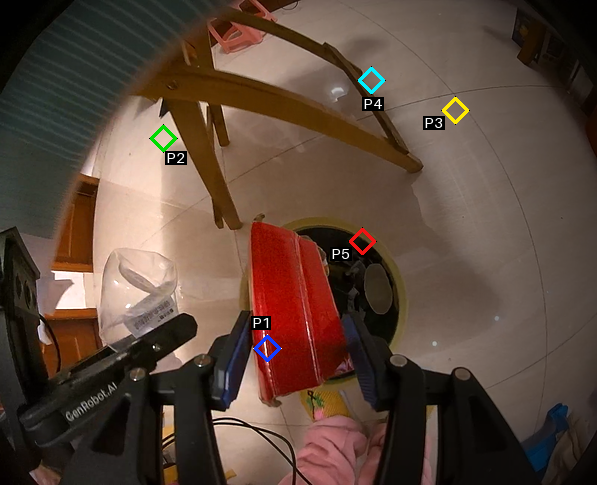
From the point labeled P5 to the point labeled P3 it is fifty-three centimetres.
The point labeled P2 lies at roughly ninety centimetres from the camera.
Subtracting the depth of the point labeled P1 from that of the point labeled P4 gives forty-two centimetres.
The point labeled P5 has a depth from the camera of thirty centimetres.
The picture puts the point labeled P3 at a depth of forty-two centimetres.
